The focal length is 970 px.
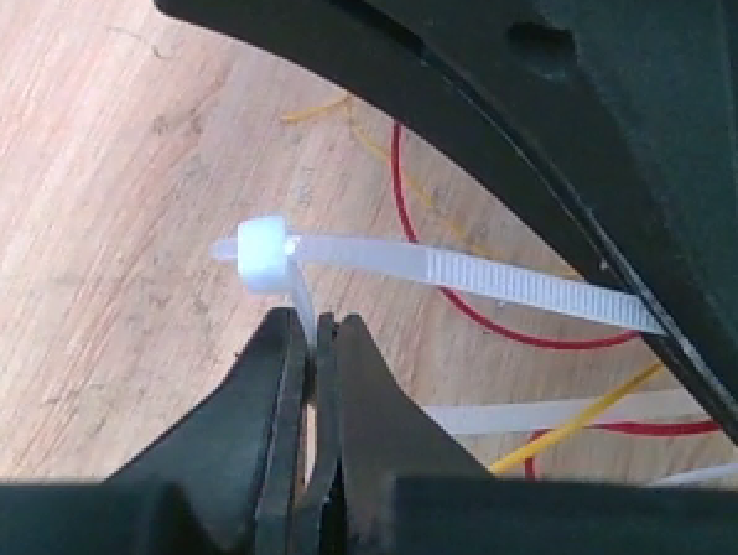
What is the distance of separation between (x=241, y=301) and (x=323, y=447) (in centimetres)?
22.6

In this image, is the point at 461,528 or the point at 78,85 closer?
the point at 461,528

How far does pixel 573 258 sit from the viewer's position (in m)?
0.142

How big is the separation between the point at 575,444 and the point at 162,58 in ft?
0.830

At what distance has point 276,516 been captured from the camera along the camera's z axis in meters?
0.072

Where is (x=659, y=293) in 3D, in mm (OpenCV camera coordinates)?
(39, 2, 134)

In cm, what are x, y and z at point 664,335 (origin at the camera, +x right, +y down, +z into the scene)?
(4.1, 0.8, 13.8)

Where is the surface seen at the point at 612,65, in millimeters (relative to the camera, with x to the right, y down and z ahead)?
(29, -25, 117)

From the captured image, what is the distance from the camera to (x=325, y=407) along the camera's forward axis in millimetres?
103

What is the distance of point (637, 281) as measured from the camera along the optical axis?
134mm

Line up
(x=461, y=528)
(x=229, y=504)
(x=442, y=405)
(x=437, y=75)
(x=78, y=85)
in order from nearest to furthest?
(x=461, y=528)
(x=229, y=504)
(x=437, y=75)
(x=442, y=405)
(x=78, y=85)

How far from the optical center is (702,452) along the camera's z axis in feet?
0.724

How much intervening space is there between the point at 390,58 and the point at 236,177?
8.63 inches

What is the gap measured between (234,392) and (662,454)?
0.479ft

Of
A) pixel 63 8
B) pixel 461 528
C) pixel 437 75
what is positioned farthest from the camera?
pixel 63 8

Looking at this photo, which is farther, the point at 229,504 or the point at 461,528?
the point at 229,504

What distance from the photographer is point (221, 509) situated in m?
0.074

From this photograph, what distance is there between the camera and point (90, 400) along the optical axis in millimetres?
330

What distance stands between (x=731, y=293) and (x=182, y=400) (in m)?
0.211

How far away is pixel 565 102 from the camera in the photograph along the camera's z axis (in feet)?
0.392

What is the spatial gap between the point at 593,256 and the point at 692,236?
0.015m

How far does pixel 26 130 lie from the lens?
435 mm

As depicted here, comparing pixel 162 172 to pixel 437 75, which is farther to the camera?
pixel 162 172
